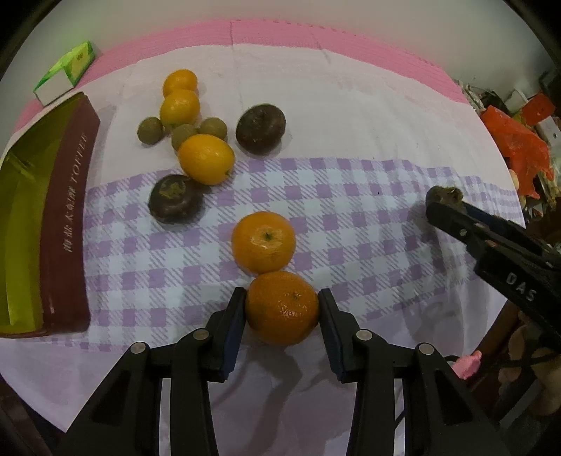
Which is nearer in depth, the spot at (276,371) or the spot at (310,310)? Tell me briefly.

The spot at (310,310), it seems.

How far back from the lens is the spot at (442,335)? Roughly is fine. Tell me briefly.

Somewhere near 15 centimetres.

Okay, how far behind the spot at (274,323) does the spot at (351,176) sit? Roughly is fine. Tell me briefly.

That's about 8 centimetres.

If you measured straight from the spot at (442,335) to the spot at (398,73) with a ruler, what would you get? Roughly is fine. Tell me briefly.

They're about 44 centimetres apart.

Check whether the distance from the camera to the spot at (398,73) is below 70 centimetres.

yes

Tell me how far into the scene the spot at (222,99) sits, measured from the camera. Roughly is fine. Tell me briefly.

Close to 18 centimetres.

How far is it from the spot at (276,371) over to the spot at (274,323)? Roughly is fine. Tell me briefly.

5 centimetres or so.

